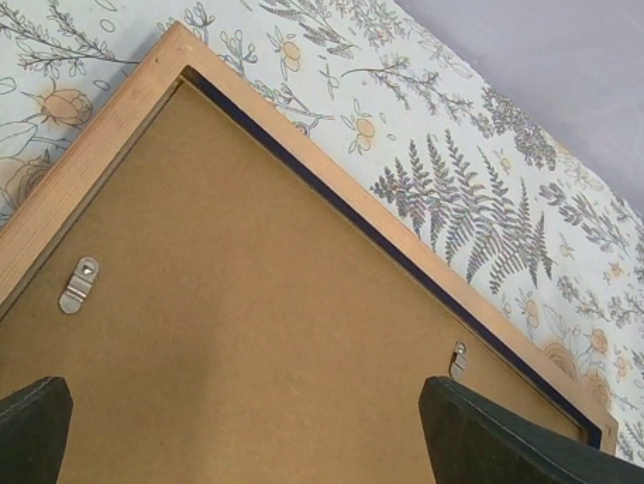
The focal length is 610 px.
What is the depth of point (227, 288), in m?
0.25
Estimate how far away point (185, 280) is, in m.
0.24
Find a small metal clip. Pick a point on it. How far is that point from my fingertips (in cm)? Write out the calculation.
Where the fingertips would meet: at (247, 384), depth ≈ 14.9 cm
Small metal clip: at (81, 280), depth ≈ 22.0 cm
Forward = object depth - fingertip depth = 22.0 - 14.9 = 7.1 cm
Right of the fingertips ≈ -6.2 cm
Down from the fingertips ≈ -2.9 cm
Distance = √(forward² + right² + down²) = √(7.1² + (-6.2)² + (-2.9)²) = 9.9 cm
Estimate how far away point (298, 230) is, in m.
0.28
